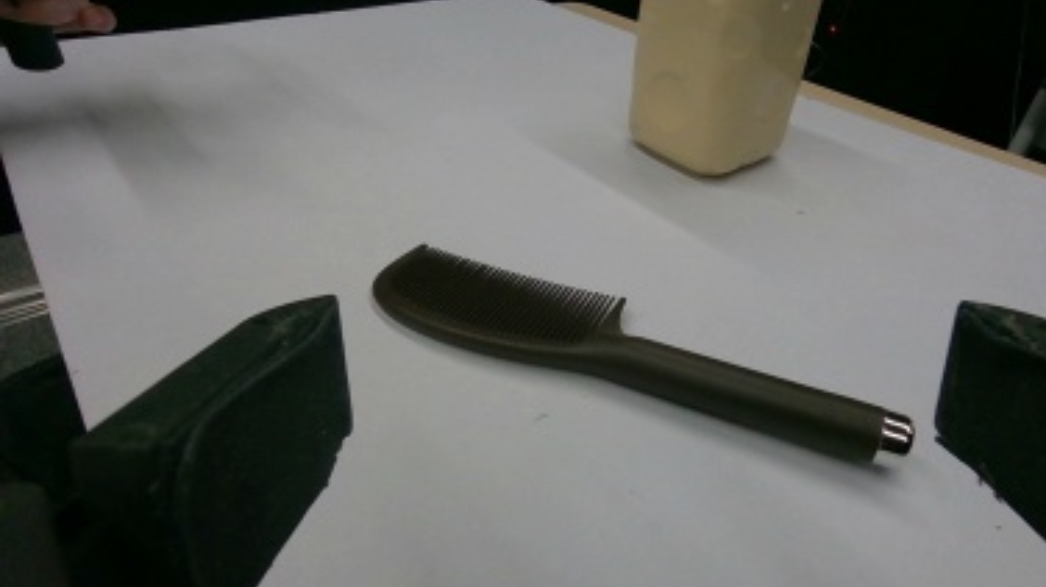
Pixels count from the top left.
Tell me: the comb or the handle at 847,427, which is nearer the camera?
handle

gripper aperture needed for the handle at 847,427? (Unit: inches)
0.7

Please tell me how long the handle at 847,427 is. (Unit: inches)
4.4

